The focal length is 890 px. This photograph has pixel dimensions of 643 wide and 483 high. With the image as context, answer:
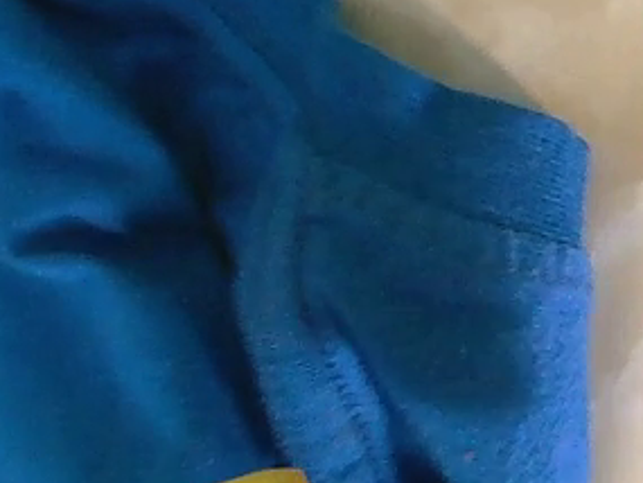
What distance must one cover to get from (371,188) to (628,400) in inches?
1.82

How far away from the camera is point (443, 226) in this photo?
0.115 m

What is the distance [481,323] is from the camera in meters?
0.113

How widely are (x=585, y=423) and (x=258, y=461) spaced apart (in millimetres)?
49

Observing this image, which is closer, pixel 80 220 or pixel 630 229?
pixel 630 229

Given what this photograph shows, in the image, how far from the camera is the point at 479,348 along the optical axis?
0.373 feet

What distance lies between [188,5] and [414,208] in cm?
5.3

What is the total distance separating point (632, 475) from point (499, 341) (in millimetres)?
30

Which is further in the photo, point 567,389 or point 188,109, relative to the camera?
point 188,109

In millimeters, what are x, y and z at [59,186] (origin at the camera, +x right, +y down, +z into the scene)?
(-41, -9, 152)

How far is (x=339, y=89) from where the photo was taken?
12.6 centimetres

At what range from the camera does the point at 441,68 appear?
0.130m

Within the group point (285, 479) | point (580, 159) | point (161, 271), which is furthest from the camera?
point (161, 271)

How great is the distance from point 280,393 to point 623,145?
0.190ft

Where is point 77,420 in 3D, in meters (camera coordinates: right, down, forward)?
(-0.039, 0.029, 0.156)

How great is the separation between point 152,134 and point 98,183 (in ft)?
0.039

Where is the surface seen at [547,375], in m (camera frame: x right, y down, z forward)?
(0.029, 0.017, 0.112)

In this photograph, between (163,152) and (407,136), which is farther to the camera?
(163,152)

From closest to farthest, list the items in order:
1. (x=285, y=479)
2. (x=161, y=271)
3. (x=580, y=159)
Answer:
(x=285, y=479) < (x=580, y=159) < (x=161, y=271)

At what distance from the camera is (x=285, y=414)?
0.415ft

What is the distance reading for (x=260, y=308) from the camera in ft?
0.418

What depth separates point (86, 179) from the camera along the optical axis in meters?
0.151

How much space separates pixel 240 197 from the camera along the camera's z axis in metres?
0.146
